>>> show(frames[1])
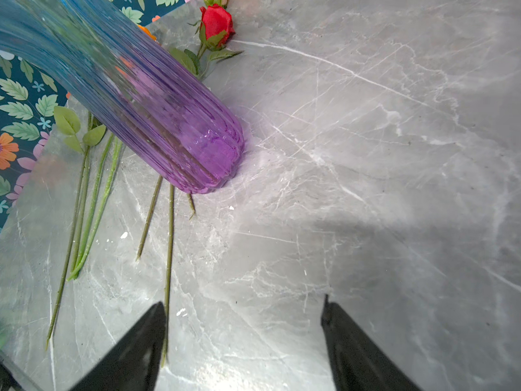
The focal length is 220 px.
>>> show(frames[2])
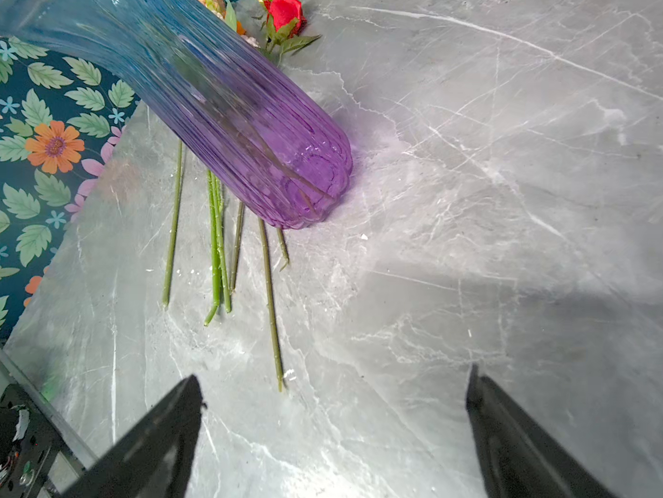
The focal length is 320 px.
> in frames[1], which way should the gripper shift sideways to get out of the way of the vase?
right
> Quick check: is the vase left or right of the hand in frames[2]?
left
